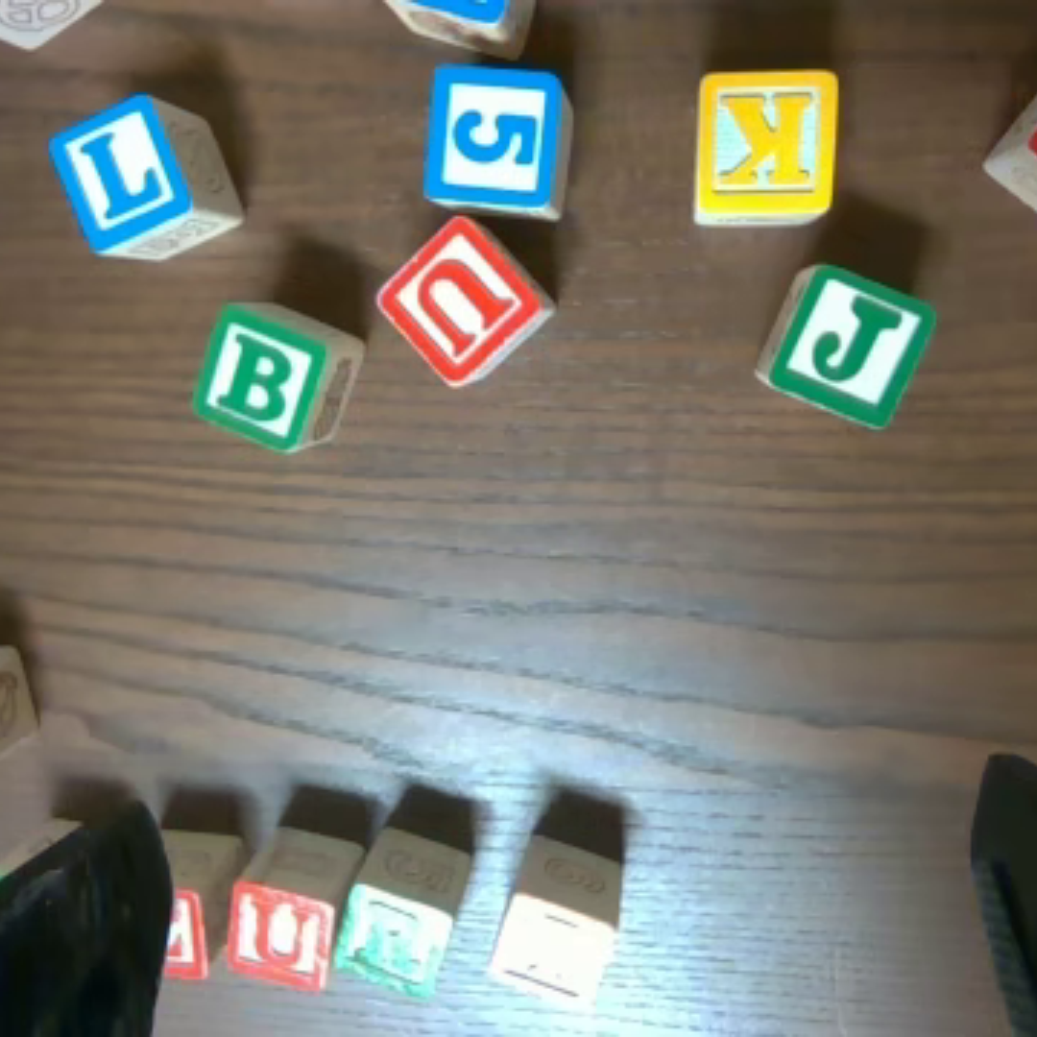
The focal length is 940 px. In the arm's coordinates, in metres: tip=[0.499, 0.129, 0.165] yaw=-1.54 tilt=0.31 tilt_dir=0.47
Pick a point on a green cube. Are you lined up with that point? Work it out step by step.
Green cube: at (854, 329)
Spot straight below the gripper: (626, 549)
Gap right in the picture ~ 0.053 m
Gap up in the picture ~ 0.058 m
Picture right, in the arm's axes = (cos(yaw), sin(yaw)) = (cos(-1.54), sin(-1.54)) = (0.031, -1.000)
Picture up, in the arm's axes = (-sin(yaw), cos(yaw)) = (1.000, 0.031)
Move = gap right * picture right + gap up * picture up = 0.053 * (0.031, -1.000) + 0.058 * (1.000, 0.031) = (0.060, -0.051) m
Goal = tip + move = (0.499, 0.129) + (0.060, -0.051) = (0.559, 0.078) m
Length of the move = sqrt(0.060**2 + (-0.051)**2) = 0.079 m
Lined up (within 0.02 m)? 0.079 >= 0.02, so no
